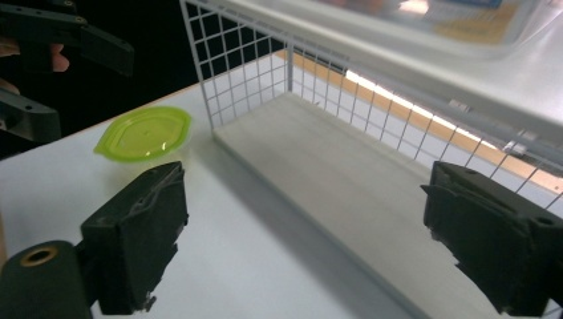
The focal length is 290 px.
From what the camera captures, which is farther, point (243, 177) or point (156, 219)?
point (243, 177)

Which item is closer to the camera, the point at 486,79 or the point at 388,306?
the point at 486,79

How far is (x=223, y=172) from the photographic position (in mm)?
373

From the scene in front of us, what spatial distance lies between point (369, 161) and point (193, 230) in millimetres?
223

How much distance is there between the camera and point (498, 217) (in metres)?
0.067

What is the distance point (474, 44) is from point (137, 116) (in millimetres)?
370

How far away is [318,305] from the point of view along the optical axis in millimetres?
256

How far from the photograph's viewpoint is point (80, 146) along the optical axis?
0.417 metres

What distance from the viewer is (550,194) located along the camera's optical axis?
331 mm

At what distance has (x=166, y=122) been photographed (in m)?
0.362

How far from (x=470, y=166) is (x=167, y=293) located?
0.381 m

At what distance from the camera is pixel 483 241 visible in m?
0.071

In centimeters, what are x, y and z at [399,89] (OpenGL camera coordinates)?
(6.3, 3.7, -15.5)

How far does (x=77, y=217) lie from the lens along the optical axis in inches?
13.01

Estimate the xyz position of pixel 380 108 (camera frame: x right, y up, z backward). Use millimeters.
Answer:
(156, 80, -454)

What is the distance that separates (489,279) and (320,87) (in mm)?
465

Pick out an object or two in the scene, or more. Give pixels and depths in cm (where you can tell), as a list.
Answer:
- wire shelf (244, 73)
- lime-green lid (142, 133): 35.4 cm

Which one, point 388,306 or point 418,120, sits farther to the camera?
point 418,120
